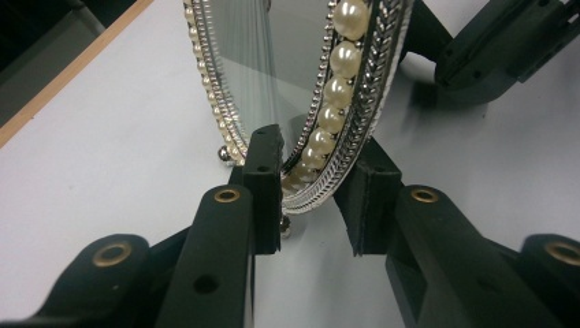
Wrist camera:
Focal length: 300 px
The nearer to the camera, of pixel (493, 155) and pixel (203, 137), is pixel (493, 155).
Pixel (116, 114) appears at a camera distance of 0.244 m.
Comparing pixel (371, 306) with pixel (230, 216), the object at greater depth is pixel (371, 306).
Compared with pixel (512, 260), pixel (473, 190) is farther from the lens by 0.060 m.
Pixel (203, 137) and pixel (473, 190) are 0.154 m apart.
